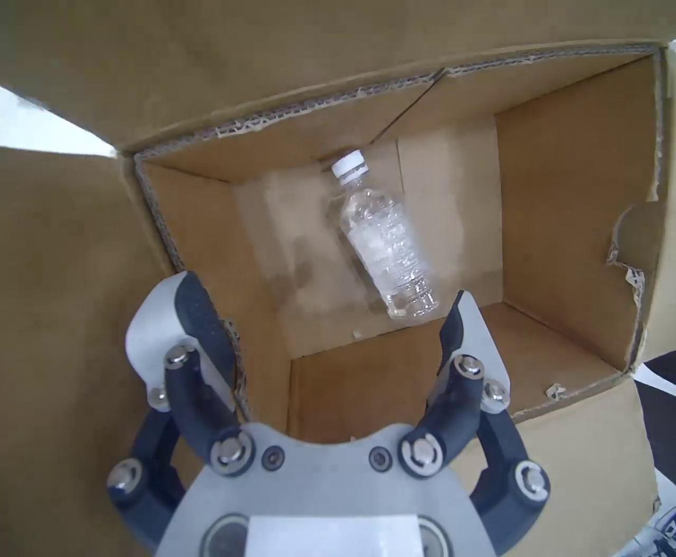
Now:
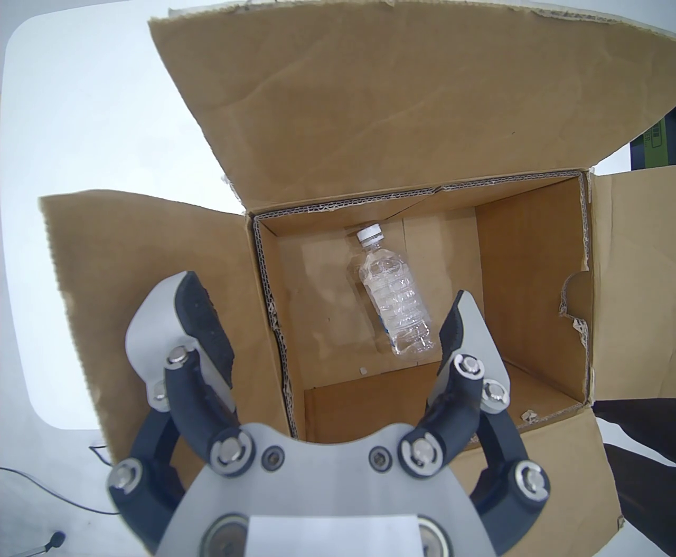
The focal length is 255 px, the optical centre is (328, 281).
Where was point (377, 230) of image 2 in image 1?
[358, 159]
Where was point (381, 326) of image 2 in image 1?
[372, 285]
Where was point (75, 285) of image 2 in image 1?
out of view
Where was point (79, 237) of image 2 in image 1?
out of view
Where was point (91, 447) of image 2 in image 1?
hidden
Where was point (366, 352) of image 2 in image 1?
[359, 314]
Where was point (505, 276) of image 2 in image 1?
[533, 209]
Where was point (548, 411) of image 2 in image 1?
[580, 383]
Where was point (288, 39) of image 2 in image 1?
out of view
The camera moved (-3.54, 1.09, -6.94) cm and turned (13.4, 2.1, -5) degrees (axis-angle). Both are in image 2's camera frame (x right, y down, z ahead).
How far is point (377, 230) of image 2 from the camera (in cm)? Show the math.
Match in image 1: (358, 159)
Lens distortion: small
Without the rotation = (358, 159) rotated by (-13.4, -2.1, 5) degrees = (354, 229)
Shift in x = 354 - 377 = -23 px
Pixels from centre = 354 - 328 = 26 px
Depth = (focal length * move right - pixels from centre * move ahead) / shift = (255 * (-3.54) - 26 * (-6.94)) / (-23) = (-902.7 - (-180.44)) / (-23) = -722.26 / (-23) = 31.4 cm
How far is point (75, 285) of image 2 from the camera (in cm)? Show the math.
Match in image 1: out of view, so can't triangulate
Depth by eye ≈ 7.5 cm
